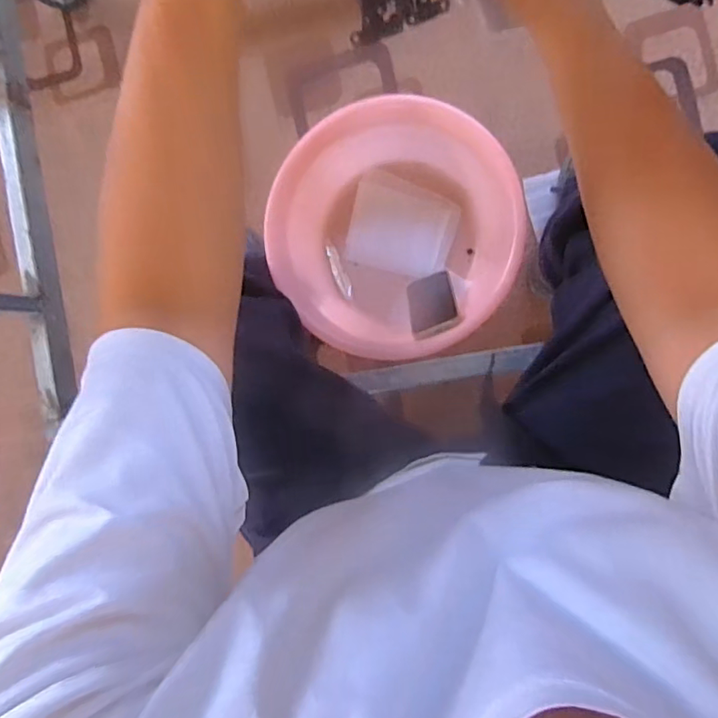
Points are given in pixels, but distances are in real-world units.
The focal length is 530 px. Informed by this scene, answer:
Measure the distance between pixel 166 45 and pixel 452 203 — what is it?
676mm

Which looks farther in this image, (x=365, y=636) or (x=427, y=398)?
(x=427, y=398)

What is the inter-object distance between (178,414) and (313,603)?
0.100 meters

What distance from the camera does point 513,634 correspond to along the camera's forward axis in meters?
0.182

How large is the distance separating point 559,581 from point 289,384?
13.03 inches

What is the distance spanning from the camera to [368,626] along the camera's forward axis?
0.643 ft

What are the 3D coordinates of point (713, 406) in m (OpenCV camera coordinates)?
(0.167, 0.022, 0.249)

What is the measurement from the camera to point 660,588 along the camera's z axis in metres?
0.206

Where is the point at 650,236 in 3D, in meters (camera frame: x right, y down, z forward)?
(0.157, -0.066, 0.286)

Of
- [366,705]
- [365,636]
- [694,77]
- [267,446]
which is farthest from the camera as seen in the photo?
[694,77]

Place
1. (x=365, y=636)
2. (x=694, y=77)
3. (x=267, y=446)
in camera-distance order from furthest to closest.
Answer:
(x=694, y=77) → (x=267, y=446) → (x=365, y=636)

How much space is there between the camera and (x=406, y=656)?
0.184 m

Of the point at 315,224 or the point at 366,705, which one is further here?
the point at 315,224

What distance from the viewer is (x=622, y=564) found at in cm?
22.1

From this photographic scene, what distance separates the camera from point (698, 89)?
793mm

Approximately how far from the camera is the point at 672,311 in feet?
0.928

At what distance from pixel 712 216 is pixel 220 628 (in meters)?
0.298

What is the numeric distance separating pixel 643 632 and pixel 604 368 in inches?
10.51

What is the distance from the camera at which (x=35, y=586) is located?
0.177m

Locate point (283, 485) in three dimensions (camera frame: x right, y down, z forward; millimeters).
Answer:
(-69, 115, 483)

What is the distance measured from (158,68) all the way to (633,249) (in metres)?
0.259

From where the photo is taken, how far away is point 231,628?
0.606ft

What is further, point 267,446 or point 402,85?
point 402,85
